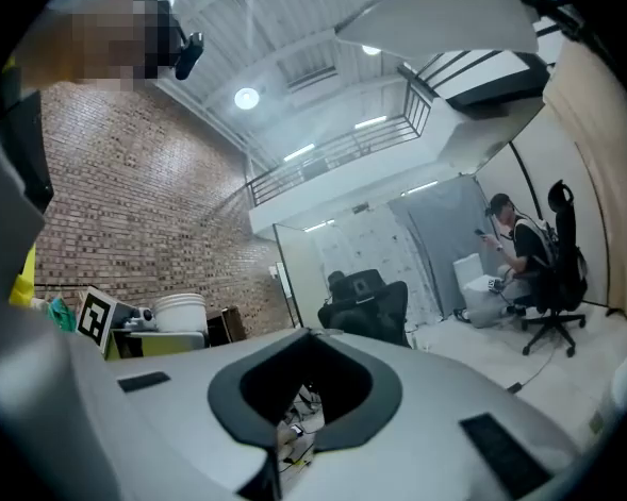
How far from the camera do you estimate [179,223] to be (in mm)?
1808

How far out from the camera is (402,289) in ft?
2.539

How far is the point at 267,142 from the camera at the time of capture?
13.757ft

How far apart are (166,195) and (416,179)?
434.2 cm

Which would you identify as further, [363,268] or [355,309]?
[363,268]

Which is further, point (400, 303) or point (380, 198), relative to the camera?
point (380, 198)

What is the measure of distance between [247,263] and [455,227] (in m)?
3.398

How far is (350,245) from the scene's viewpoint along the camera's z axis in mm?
2174

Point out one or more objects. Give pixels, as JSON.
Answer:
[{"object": "cups", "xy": [181, 310]}]

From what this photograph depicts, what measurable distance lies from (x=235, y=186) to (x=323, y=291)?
2999 mm

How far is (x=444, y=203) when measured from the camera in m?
1.736

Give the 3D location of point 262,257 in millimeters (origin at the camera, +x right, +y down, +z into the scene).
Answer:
(-1145, 167, 3500)

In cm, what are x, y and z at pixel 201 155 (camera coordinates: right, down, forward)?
(-214.3, -183.5, 245.4)

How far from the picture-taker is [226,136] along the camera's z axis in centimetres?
333.1

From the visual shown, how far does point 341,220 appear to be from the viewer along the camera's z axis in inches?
88.70

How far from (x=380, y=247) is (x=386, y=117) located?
4.825m

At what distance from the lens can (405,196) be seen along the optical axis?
1.914 meters

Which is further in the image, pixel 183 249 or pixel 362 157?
pixel 362 157
